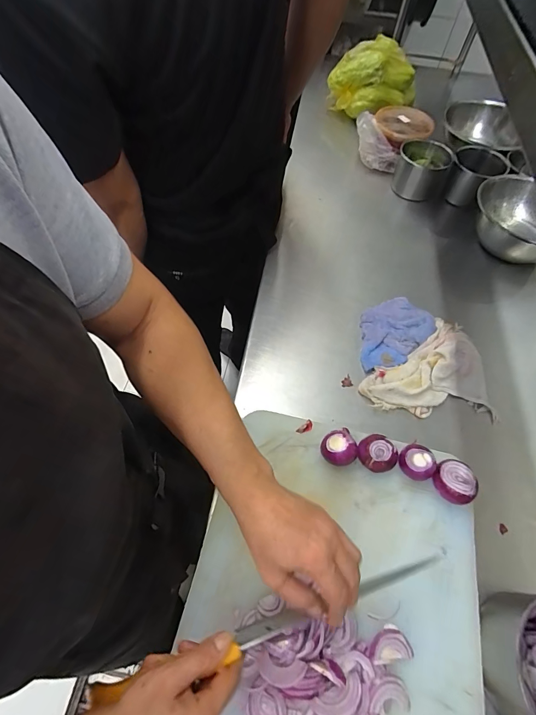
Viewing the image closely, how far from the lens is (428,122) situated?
2.875 feet

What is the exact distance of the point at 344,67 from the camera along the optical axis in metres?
0.956

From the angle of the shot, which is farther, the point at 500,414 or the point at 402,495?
the point at 500,414

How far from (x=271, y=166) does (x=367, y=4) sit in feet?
5.274

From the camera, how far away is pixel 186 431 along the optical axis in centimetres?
34.5

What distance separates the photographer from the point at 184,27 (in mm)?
387

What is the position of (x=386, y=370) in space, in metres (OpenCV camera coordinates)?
(0.203, 0.023, 0.592)

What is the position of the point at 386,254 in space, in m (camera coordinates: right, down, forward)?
(0.250, -0.217, 0.732)

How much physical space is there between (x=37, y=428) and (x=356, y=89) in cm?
114.6

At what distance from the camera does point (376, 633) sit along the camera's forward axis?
1.323ft

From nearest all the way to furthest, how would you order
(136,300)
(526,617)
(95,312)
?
(95,312) → (136,300) → (526,617)

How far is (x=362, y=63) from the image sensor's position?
0.946 metres

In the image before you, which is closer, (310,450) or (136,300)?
(136,300)

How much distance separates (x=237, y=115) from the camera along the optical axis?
495 mm

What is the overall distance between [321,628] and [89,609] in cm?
26.0

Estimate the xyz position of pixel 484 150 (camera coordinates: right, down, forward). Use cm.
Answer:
(52.3, -49.8, 83.6)

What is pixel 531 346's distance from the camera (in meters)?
0.691

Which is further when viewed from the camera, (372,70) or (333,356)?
(372,70)

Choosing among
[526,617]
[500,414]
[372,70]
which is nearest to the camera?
[526,617]

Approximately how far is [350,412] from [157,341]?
345mm

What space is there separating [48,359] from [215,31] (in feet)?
1.428

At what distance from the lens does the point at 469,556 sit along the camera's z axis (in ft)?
1.449

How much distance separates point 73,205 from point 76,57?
21.2cm
